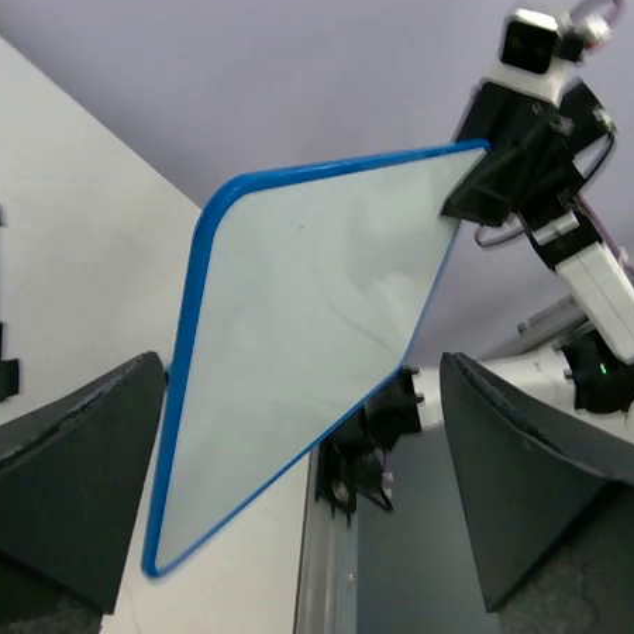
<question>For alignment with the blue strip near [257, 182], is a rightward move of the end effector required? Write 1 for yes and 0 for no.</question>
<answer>0</answer>
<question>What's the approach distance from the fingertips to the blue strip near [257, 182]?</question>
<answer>Around 8.8 centimeters</answer>
